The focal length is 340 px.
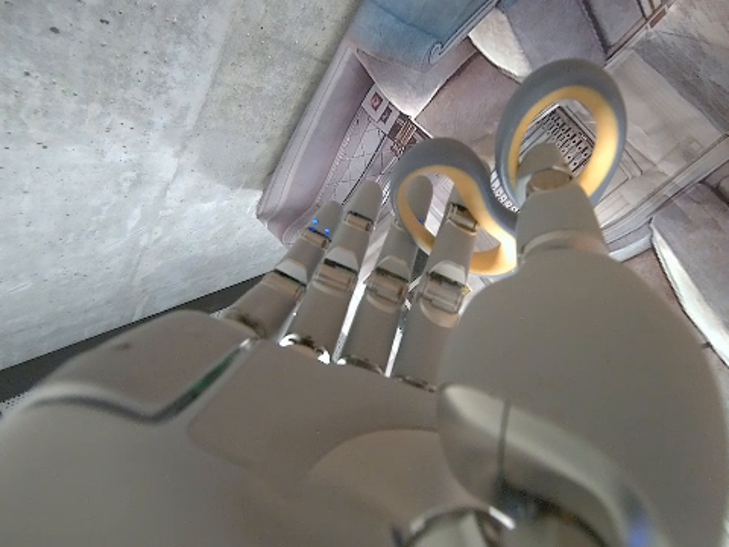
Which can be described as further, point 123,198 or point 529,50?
point 123,198

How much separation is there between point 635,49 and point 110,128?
0.848 metres

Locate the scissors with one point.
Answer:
(517, 160)

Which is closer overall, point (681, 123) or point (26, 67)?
point (681, 123)

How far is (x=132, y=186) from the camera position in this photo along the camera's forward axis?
0.780 m

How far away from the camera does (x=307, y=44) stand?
0.744 metres

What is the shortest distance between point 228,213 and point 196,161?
10.80 inches

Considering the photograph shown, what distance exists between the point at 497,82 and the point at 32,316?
1181mm

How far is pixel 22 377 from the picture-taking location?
3.446ft

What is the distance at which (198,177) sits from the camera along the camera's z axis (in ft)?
2.875

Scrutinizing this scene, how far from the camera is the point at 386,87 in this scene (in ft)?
2.197

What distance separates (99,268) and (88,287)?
8.1cm

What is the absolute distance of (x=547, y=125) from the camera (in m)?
0.541

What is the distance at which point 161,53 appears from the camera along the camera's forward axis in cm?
59.1

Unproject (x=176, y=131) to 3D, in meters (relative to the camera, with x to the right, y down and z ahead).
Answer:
(-0.370, -0.261, 0.730)

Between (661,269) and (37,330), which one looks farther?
(37,330)

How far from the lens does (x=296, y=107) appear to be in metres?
0.885

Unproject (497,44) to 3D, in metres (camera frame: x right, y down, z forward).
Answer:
(0.218, -0.343, 0.539)
